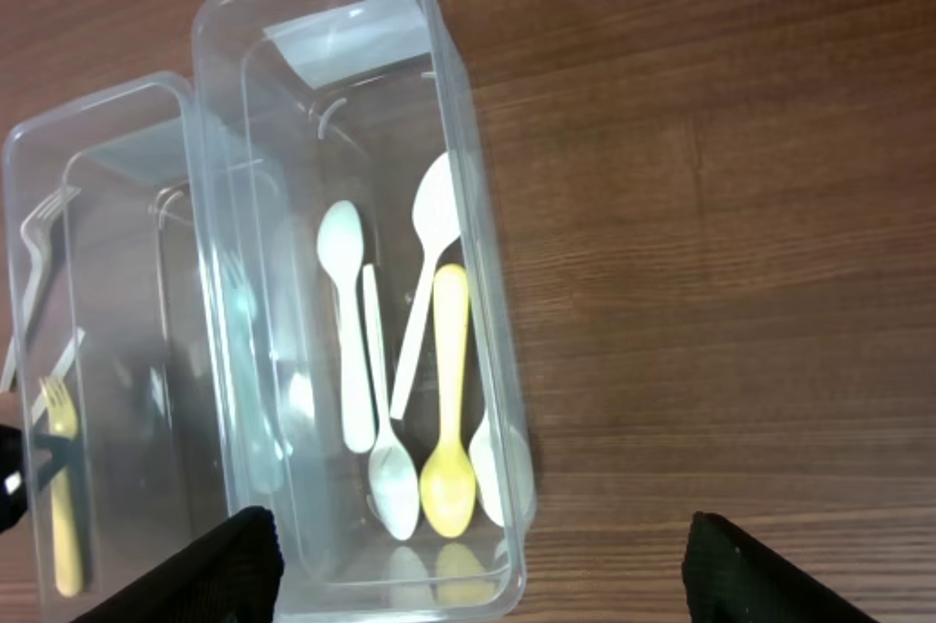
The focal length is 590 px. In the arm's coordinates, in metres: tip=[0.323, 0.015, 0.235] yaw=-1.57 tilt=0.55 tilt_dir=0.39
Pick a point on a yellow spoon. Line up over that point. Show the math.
Yellow spoon: pixel (447, 486)
Where the gripper would land: (583, 417)
Error right in the picture ~ -0.078 m
Error up in the picture ~ -0.040 m
Picture right, in the arm's axes = (cos(yaw), sin(yaw)) = (cos(-1.57), sin(-1.57)) = (0.001, -1.000)
Picture up, in the arm's axes = (-sin(yaw), cos(yaw)) = (1.000, 0.001)
Move = error right * picture right + error up * picture up = -0.078 * (0.001, -1.000) + (-0.040) * (1.000, 0.001) = (-0.040, 0.078) m
Goal = tip + move = (0.323, 0.015) + (-0.040, 0.078) = (0.283, 0.093) m
Distance to move = sqrt((-0.040)**2 + 0.078**2) = 0.088 m
Already lined up (within 0.02 m)? 0.088 >= 0.02, so no
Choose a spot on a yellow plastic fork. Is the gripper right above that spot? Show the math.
Yellow plastic fork: pixel (62, 412)
Where the gripper would land: (583, 417)
Error right in the picture ~ -0.298 m
Error up in the picture ~ 0.001 m
Picture right, in the arm's axes = (cos(yaw), sin(yaw)) = (cos(-1.57), sin(-1.57)) = (0.001, -1.000)
Picture up, in the arm's axes = (-sin(yaw), cos(yaw)) = (1.000, 0.001)
Move = error right * picture right + error up * picture up = -0.298 * (0.001, -1.000) + 0.001 * (1.000, 0.001) = (0.001, 0.298) m
Goal = tip + move = (0.323, 0.015) + (0.001, 0.298) = (0.324, 0.313) m
Distance to move = sqrt(0.001**2 + 0.298**2) = 0.298 m
Lined up (within 0.02 m)? 0.298 >= 0.02, so no
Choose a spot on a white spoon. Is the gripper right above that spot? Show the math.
White spoon: pixel (338, 235)
Where the gripper would land: (583, 417)
Error right in the picture ~ -0.153 m
Error up in the picture ~ 0.112 m
Picture right, in the arm's axes = (cos(yaw), sin(yaw)) = (cos(-1.57), sin(-1.57)) = (0.001, -1.000)
Picture up, in the arm's axes = (-sin(yaw), cos(yaw)) = (1.000, 0.001)
Move = error right * picture right + error up * picture up = -0.153 * (0.001, -1.000) + 0.112 * (1.000, 0.001) = (0.112, 0.153) m
Goal = tip + move = (0.323, 0.015) + (0.112, 0.153) = (0.435, 0.168) m
Distance to move = sqrt(0.112**2 + 0.153**2) = 0.190 m
Lined up (within 0.02 m)? 0.190 >= 0.02, so no
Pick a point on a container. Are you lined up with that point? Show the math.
Container: pixel (183, 325)
Where the gripper would land: (583, 417)
Error right in the picture ~ -0.279 m
Error up in the picture ~ 0.057 m
Picture right, in the arm's axes = (cos(yaw), sin(yaw)) = (cos(-1.57), sin(-1.57)) = (0.001, -1.000)
Picture up, in the arm's axes = (-sin(yaw), cos(yaw)) = (1.000, 0.001)
Move = error right * picture right + error up * picture up = -0.279 * (0.001, -1.000) + 0.057 * (1.000, 0.001) = (0.057, 0.279) m
Goal = tip + move = (0.323, 0.015) + (0.057, 0.279) = (0.380, 0.294) m
Distance to move = sqrt(0.057**2 + 0.279**2) = 0.285 m
Lined up (within 0.02 m)? 0.285 >= 0.02, so no
